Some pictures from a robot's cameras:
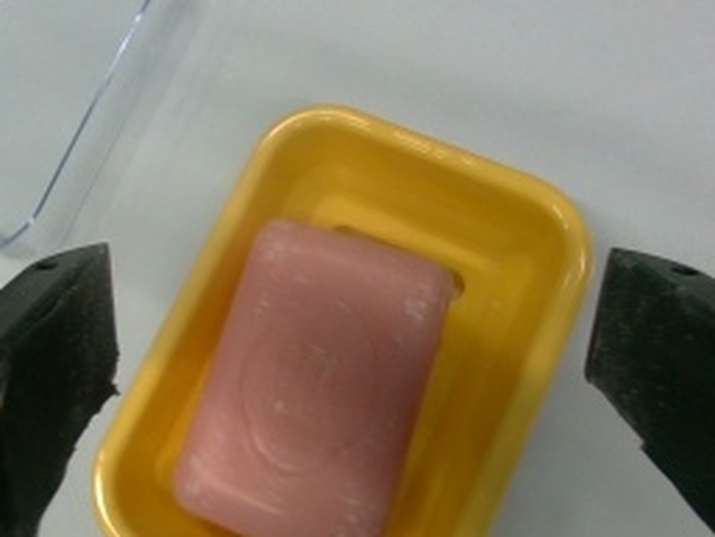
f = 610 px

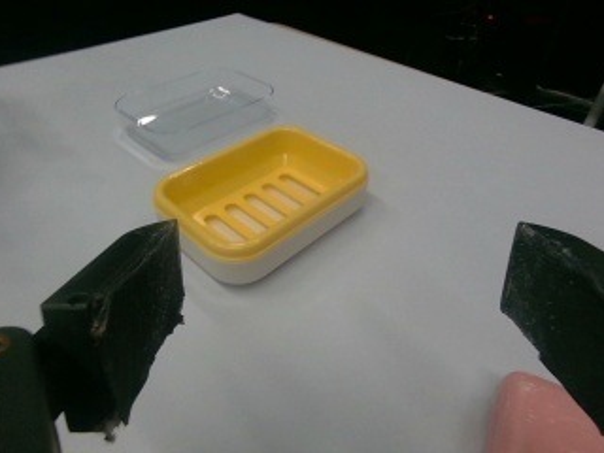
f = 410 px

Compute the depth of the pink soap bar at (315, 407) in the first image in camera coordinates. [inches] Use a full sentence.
Looking through the camera, the pink soap bar at (315, 407) in the first image is about 5.6 inches away.

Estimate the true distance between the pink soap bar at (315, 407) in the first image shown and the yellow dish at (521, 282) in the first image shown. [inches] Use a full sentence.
The pink soap bar at (315, 407) in the first image shown and the yellow dish at (521, 282) in the first image shown sit about 2.6 inches from each other.

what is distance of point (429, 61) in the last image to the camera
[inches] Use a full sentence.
In camera coordinates, point (429, 61) in the last image has a depth of 68.4 inches.

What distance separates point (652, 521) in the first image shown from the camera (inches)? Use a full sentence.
The camera sees point (652, 521) in the first image shown at a depth of 6.9 inches.

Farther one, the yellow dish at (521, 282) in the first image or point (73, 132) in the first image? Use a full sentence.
Ranking the yellow dish at (521, 282) in the first image and point (73, 132) in the first image by depth, the farther comes out as point (73, 132) in the first image.

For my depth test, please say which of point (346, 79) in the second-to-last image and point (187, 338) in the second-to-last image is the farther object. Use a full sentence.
As for point (346, 79) in the second-to-last image and point (187, 338) in the second-to-last image, the farther away is point (346, 79) in the second-to-last image.

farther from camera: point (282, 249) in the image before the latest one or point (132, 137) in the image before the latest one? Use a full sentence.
Measured from the camera, the farther of point (282, 249) in the image before the latest one and point (132, 137) in the image before the latest one is point (132, 137) in the image before the latest one.

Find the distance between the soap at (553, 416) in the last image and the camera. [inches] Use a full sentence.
Seen from the camera, the soap at (553, 416) in the last image lies at a depth of 6.4 inches.

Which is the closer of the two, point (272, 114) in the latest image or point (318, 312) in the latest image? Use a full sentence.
Of point (272, 114) in the latest image and point (318, 312) in the latest image, the lower depth value goes to point (318, 312) in the latest image.

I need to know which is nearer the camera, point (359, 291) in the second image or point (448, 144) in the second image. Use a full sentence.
Measured from the camera, the closer of point (359, 291) in the second image and point (448, 144) in the second image is point (359, 291) in the second image.

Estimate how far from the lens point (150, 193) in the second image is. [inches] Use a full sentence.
Point (150, 193) in the second image appears at a camera distance of 12.5 inches.

